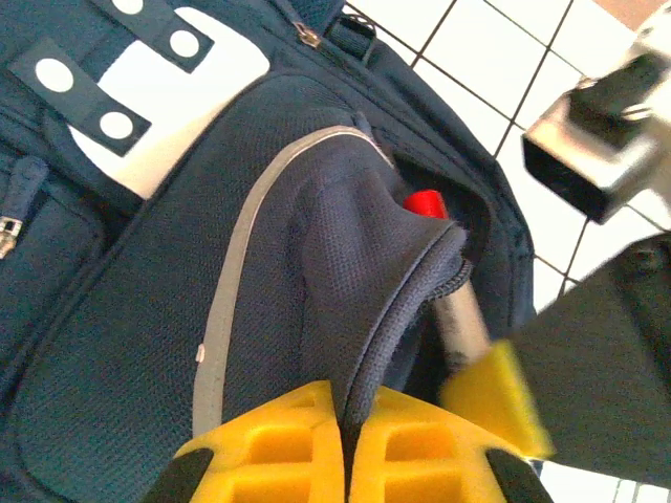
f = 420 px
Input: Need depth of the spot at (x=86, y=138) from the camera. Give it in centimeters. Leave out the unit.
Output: 20.1
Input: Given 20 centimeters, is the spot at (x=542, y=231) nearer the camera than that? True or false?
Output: False
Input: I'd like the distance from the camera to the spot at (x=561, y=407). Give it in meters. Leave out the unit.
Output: 0.110
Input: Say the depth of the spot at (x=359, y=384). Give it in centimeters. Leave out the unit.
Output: 7.2
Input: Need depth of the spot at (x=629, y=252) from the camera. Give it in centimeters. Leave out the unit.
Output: 11.4
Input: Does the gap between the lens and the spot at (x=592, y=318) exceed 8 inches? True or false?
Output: False
